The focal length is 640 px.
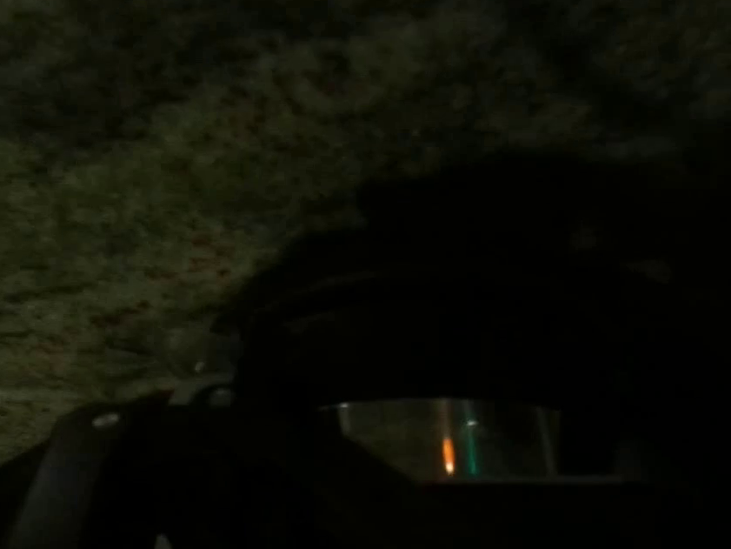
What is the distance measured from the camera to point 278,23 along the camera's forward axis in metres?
0.140

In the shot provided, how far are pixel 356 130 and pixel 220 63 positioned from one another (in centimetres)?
3.7

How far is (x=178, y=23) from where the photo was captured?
0.140m

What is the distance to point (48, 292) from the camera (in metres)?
0.211

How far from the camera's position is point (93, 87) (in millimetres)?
152

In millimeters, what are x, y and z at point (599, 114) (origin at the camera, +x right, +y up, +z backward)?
(57, 39, -158)

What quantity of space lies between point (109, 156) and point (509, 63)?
0.345ft

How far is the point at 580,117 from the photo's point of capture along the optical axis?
0.521 ft

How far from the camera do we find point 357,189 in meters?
0.176

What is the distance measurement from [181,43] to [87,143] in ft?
0.139

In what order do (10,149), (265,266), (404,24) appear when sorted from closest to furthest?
1. (404,24)
2. (10,149)
3. (265,266)

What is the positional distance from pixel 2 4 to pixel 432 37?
96mm

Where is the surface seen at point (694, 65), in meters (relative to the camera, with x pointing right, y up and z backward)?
(0.074, 0.047, -0.148)

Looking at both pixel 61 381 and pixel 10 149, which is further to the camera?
pixel 61 381

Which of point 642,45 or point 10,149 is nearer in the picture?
point 642,45

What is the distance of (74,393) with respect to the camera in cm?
25.9

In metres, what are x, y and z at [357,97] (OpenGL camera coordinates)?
(-0.002, 0.043, -0.155)

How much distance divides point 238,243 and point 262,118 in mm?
46

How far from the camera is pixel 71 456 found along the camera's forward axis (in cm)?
9.6

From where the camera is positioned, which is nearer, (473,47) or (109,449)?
(109,449)

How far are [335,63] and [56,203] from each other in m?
0.093

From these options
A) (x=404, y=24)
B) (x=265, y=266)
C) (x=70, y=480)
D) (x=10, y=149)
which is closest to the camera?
(x=70, y=480)

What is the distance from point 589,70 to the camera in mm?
150
